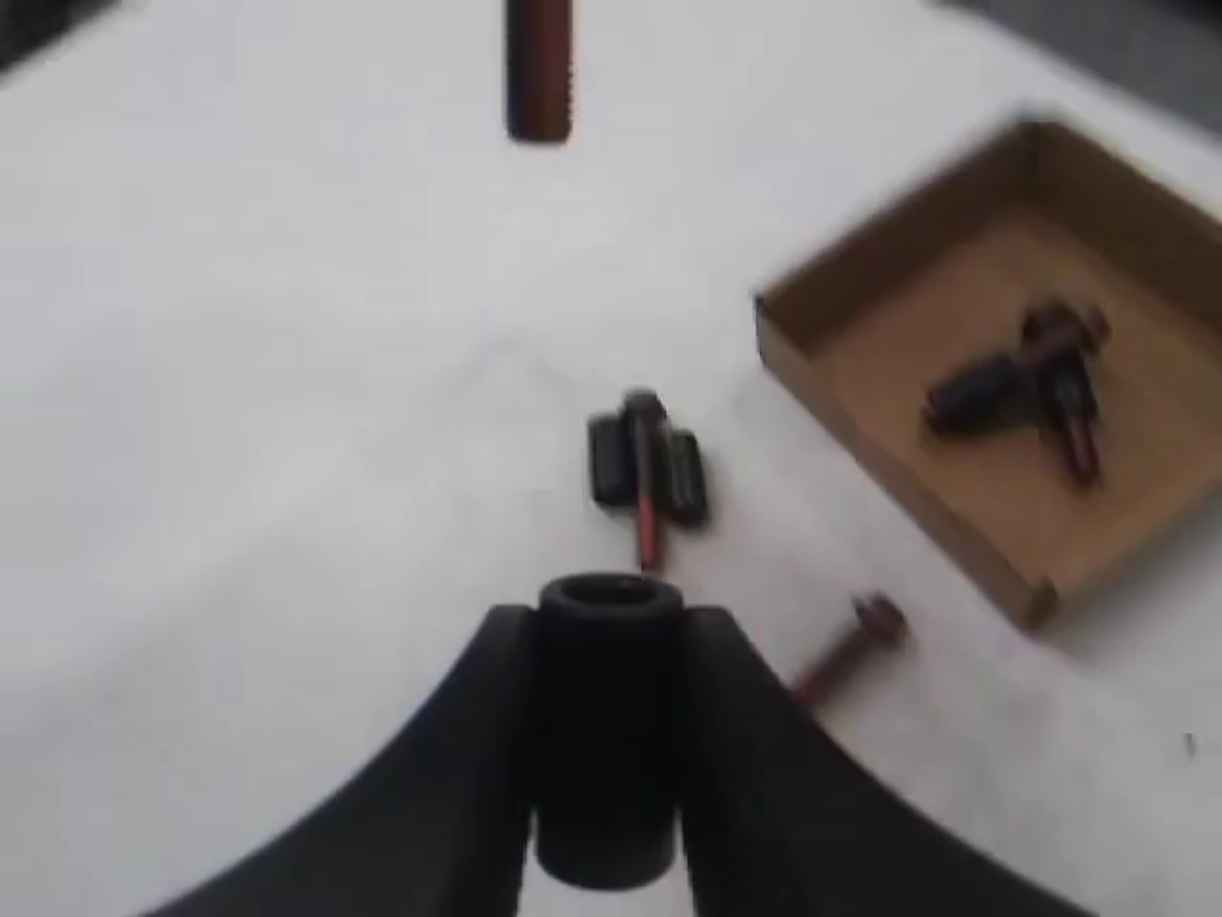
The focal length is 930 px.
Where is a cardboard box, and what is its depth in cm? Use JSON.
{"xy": [1041, 214], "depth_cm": 42.9}
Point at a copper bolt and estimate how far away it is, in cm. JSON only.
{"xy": [881, 629], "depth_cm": 33.6}
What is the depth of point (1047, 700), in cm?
32.1
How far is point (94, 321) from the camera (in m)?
0.488
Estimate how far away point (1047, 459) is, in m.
0.367
